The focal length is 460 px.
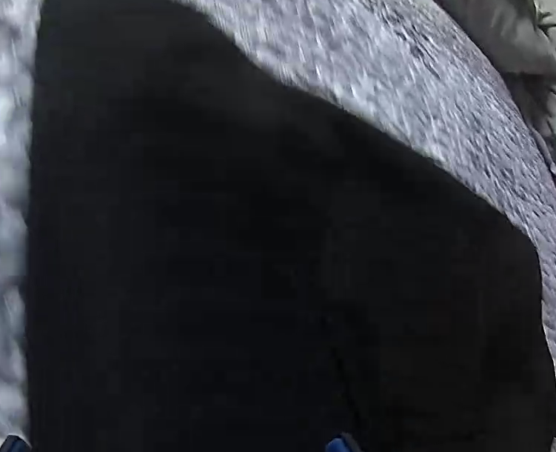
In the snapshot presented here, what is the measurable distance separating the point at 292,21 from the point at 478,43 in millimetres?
734

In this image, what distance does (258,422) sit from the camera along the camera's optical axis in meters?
0.13

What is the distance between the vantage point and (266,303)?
0.512ft

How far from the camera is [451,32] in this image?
0.71 m

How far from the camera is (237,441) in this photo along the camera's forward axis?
125 millimetres

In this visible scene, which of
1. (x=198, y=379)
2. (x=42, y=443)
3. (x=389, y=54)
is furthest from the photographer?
(x=389, y=54)

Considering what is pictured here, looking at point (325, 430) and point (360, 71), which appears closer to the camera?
point (325, 430)

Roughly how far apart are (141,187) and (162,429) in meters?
0.08

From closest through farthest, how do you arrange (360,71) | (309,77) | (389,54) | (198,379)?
(198,379) < (309,77) < (360,71) < (389,54)

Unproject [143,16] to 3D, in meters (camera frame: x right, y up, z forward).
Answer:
(-0.056, 0.099, 0.190)

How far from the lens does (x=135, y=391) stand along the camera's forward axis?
11.5 centimetres

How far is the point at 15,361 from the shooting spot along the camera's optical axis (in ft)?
0.33

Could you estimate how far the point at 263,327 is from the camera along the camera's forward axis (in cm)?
15.1

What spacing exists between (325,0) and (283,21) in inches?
4.17

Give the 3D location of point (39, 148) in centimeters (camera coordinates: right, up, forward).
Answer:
(-7.4, 2.8, 13.1)

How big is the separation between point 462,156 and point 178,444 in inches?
15.46

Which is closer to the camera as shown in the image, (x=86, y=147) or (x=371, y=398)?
(x=86, y=147)

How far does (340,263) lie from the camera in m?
0.19

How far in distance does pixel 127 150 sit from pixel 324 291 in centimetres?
9.1

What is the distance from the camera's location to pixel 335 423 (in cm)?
15.4

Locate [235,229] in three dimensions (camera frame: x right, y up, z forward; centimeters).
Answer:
(-1.5, -0.1, 16.2)

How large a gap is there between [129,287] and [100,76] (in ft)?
0.27

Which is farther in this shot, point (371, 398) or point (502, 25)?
point (502, 25)
